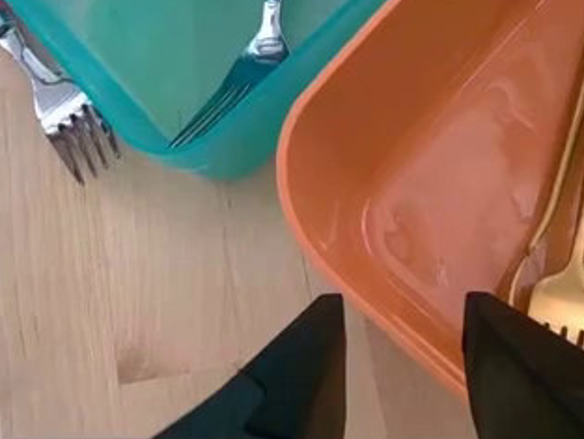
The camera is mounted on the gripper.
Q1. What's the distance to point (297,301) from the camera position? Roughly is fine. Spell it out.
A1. Twenty-three centimetres.

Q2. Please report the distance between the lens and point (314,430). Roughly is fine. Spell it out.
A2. Seven centimetres.

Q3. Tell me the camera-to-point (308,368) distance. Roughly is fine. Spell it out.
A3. Eight centimetres.

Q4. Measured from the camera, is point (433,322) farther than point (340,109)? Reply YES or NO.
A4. YES.

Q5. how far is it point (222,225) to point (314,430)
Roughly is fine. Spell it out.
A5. Seventeen centimetres.

